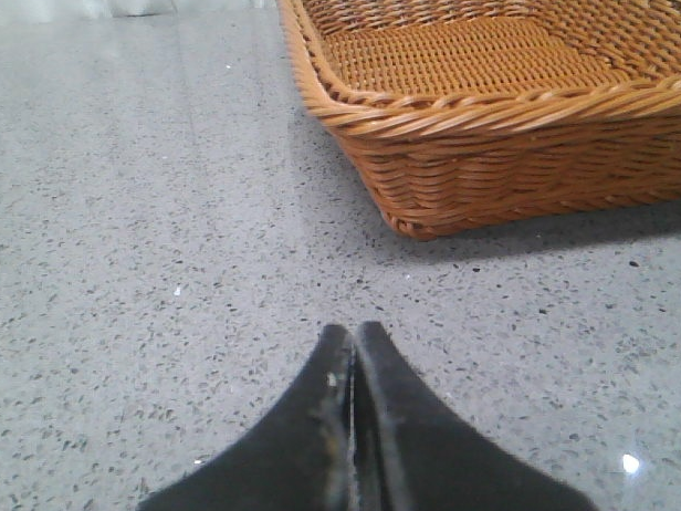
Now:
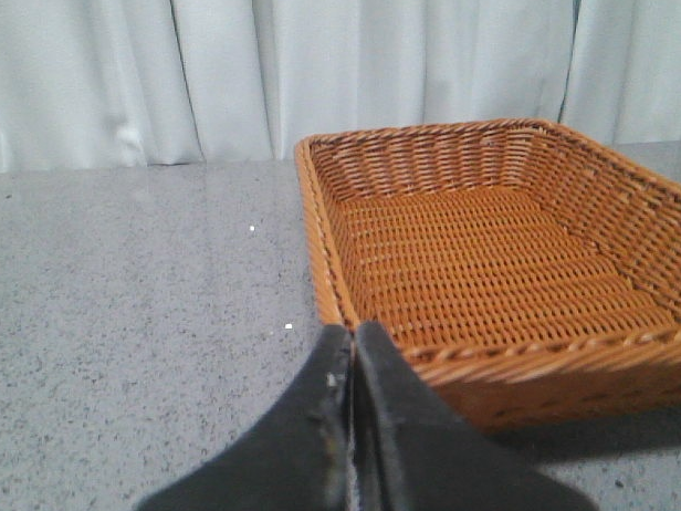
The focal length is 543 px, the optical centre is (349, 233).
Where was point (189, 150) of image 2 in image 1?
out of view
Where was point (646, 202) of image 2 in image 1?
[670, 2]
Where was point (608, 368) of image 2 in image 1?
[634, 114]
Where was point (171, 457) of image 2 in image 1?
[143, 258]
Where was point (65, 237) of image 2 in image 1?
[24, 80]
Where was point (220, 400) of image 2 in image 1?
[196, 210]
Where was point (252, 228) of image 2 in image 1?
[231, 69]
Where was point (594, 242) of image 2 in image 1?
[607, 57]
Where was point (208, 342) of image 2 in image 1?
[182, 163]
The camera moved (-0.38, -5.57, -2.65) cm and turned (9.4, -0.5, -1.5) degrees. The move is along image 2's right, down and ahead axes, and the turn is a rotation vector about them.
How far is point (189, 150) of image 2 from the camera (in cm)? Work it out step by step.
Match in image 1: out of view, so can't triangulate
Estimated depth ~ 62.2 cm
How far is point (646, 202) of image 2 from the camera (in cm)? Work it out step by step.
Match in image 1: (670, 2)
Lens distortion: small
Without the rotation = (670, 2) rotated by (-9.4, 0.5, 1.5) degrees = (664, 108)
Parallax in y = 108 - 202 = -94 px
Pixels from centre = 108 - 233 = -125 px
Depth = (focal length * move down - pixels from centre * move ahead) / parallax = (543 * (-5.57) - (-125) * (-2.65)) / (-94) = (-3024.51 - 331.25) / (-94) = -3355.76 / (-94) = 35.7 cm
